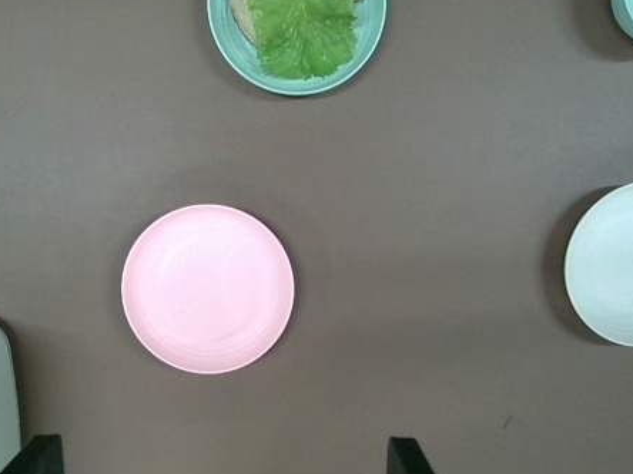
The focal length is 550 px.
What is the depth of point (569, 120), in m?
0.651
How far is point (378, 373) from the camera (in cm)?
68.3
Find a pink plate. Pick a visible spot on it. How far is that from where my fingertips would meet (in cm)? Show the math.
Where the fingertips would meet: pixel (225, 471), depth ≈ 16.4 cm
Pink plate: pixel (208, 274), depth ≈ 65.6 cm
Forward = object depth − fingertip depth = 65.6 − 16.4 = 49.2 cm
Right of the fingertips ≈ -5.0 cm
Down from the fingertips ≈ -4.8 cm
Distance = √(forward² + right² + down²) = √(49.2² + (-5.0)² + (-4.8)²) = 49.7 cm
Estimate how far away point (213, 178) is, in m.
0.652
